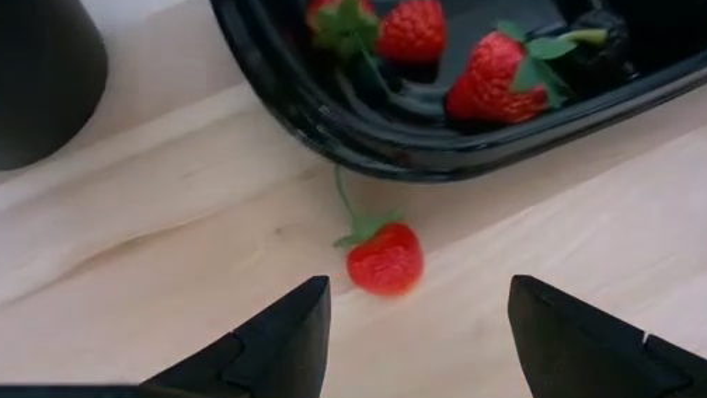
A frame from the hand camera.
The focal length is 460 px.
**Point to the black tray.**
<476, 149>

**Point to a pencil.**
no pencil in view

